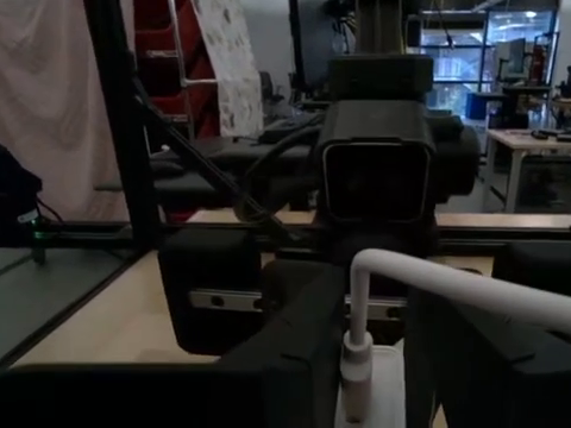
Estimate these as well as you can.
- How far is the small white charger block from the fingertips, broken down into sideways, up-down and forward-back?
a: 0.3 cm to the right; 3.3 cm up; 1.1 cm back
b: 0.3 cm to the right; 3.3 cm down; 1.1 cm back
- b
